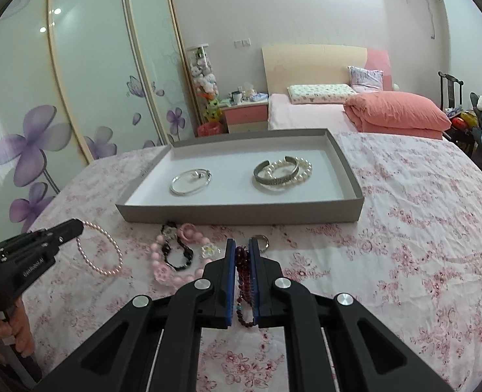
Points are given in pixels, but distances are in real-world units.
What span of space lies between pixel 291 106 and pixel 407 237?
1.66 meters

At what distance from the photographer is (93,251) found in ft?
0.77

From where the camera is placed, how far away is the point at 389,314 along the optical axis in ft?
0.37

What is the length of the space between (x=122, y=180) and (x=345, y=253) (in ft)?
1.43

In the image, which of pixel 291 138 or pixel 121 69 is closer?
pixel 291 138

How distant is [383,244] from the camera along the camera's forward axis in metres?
0.17

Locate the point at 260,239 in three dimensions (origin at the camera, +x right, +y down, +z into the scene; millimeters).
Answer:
(20, 46, 212)

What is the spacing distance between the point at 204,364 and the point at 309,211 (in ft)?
0.58

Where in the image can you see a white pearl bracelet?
[304, 173]

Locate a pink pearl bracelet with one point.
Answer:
(100,253)

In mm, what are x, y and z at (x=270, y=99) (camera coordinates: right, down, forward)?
(295, -977, 1846)

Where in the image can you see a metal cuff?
[275, 175]

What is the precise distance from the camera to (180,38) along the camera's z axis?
1686mm

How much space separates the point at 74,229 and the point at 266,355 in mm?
218

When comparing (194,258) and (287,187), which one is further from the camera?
(287,187)

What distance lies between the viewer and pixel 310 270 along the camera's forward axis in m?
0.17

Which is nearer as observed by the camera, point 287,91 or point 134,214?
point 134,214

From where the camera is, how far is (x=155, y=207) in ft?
0.77

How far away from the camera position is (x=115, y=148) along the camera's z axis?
1102 millimetres

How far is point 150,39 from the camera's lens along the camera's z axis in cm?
124.7
